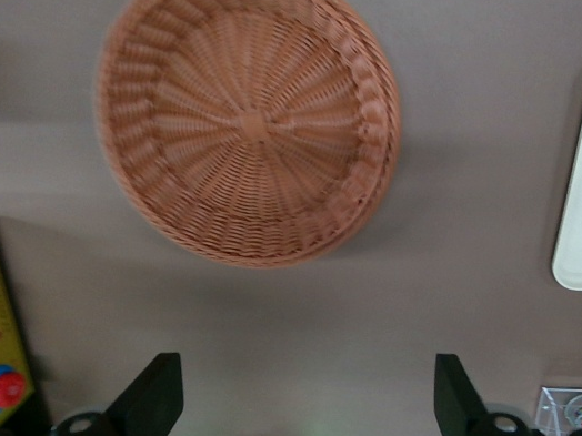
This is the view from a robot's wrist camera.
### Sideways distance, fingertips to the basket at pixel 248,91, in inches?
3 in to the left.

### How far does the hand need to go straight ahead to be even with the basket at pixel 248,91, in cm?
30 cm.

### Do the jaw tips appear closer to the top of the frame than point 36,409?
Yes.

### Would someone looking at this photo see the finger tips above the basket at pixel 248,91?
No.

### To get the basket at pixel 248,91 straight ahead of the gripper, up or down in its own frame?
Up.

